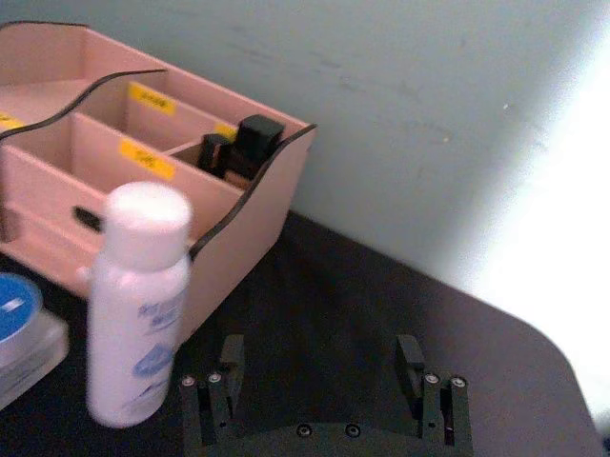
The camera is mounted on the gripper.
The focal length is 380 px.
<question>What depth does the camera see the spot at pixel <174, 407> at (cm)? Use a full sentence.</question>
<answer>The z-distance from the camera to the spot at pixel <174, 407> is 24.2 centimeters.</answer>
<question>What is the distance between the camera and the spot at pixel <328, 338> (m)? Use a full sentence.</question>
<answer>The estimated depth of the spot at pixel <328, 338> from the camera is 0.328 meters.</answer>
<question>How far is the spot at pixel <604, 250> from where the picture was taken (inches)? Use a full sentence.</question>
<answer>The camera sees the spot at pixel <604, 250> at a depth of 15.9 inches.</answer>
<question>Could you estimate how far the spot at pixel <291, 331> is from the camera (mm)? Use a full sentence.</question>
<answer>The spot at pixel <291, 331> lies at roughly 321 millimeters from the camera.</answer>
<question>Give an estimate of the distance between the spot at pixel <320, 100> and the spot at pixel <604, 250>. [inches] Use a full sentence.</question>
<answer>Measured in 3D, the distance from the spot at pixel <320, 100> to the spot at pixel <604, 250> is 14.0 inches.</answer>
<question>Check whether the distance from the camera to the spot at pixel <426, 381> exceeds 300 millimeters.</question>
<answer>no</answer>
